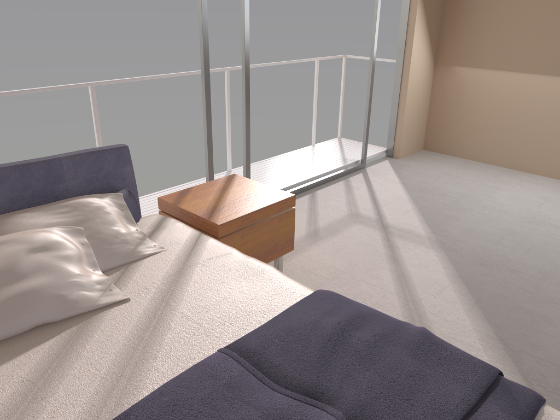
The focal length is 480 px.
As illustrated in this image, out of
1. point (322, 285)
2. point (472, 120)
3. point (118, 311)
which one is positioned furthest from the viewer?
point (472, 120)

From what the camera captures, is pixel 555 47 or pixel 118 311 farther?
pixel 555 47

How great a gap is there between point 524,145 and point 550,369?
3.40 m

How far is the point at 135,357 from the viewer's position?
1607 millimetres

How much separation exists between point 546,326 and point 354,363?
1.74 m

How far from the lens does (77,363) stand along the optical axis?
1576mm

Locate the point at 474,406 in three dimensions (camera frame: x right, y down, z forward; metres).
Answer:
(0.57, 0.58, 1.43)

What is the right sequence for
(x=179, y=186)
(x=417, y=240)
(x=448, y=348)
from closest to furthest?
(x=448, y=348) < (x=417, y=240) < (x=179, y=186)

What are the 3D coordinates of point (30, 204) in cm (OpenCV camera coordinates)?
(-117, -3, 228)

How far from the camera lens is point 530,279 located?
320cm

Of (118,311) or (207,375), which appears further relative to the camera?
(118,311)

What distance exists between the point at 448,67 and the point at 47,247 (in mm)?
4903

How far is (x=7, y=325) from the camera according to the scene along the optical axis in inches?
65.1

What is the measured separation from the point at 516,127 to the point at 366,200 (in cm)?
206

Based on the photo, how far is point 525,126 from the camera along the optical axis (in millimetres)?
5127

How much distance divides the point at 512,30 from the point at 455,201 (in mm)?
1983

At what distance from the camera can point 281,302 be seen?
6.30 feet

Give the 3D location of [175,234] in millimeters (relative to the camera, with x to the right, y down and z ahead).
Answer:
(-526, 125, 2437)

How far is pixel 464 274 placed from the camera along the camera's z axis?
3.25 meters

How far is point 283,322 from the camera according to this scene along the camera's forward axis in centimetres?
177

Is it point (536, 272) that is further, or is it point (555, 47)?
point (555, 47)

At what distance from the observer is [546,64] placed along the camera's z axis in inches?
190

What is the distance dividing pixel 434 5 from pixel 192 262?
4.39 metres
